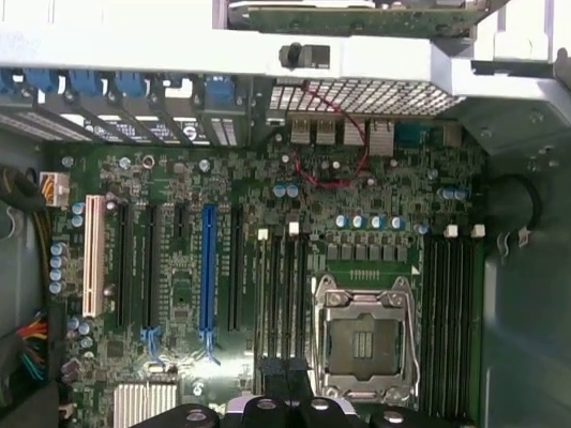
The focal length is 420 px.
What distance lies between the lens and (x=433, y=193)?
0.323m

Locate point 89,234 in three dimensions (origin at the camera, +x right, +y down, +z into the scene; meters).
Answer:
(-0.137, 0.015, 0.288)

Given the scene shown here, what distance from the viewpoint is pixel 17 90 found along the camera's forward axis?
19.3 cm

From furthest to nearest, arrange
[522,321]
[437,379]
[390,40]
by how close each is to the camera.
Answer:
[437,379]
[522,321]
[390,40]

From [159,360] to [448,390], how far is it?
21.6 centimetres

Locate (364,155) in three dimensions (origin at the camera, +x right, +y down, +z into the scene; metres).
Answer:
(0.054, -0.040, 0.290)

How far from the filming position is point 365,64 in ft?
0.543

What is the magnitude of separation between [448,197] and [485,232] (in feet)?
0.140

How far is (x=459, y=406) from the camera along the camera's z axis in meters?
0.320

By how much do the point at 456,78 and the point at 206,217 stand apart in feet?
0.608

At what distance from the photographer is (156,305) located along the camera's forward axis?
0.303m

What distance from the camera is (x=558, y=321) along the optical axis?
250 millimetres

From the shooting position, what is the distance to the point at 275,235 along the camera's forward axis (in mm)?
293

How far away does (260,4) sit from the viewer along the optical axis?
0.832ft

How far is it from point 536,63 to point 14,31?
0.215 meters

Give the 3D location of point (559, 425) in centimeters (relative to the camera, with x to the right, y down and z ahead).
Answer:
(15.6, 12.1, 24.7)

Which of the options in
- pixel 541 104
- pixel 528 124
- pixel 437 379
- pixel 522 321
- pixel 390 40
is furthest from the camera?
pixel 437 379

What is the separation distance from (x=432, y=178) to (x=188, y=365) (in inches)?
9.00

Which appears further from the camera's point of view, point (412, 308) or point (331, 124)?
point (412, 308)

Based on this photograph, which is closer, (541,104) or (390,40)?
(390,40)

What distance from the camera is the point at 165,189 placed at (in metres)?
0.306

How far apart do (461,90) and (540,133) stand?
6.5 cm
